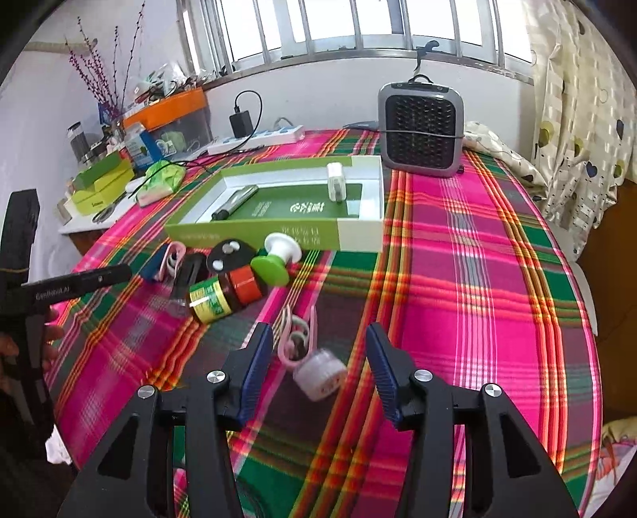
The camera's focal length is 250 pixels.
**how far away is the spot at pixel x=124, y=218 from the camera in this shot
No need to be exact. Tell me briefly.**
The spot at pixel x=124, y=218 lies at roughly 39 centimeters from the camera.

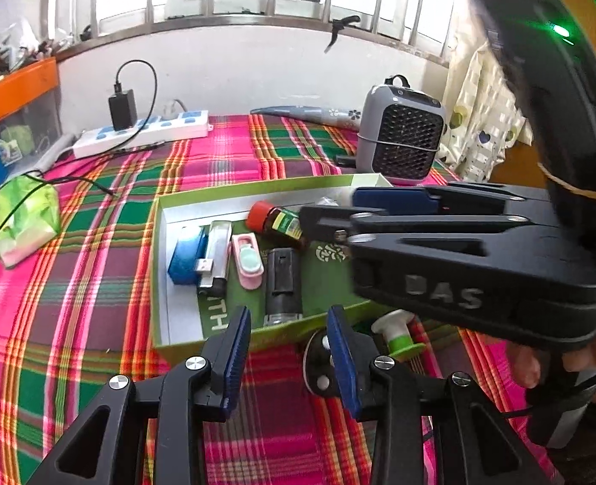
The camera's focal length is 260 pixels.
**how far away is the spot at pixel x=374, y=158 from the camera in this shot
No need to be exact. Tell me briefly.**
The spot at pixel x=374, y=158 lies at roughly 31 centimeters from the camera.

